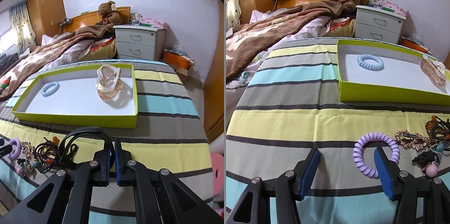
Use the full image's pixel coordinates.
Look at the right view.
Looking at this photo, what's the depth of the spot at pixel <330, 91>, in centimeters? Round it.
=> ~18 cm.
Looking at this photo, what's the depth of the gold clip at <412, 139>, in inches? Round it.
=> ~5 in.
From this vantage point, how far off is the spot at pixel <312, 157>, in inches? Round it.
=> ~4 in.
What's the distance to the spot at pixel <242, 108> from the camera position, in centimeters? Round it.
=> ~15 cm.
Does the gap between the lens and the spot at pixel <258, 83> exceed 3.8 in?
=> Yep.
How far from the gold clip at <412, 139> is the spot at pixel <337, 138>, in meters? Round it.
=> ~0.10 m.
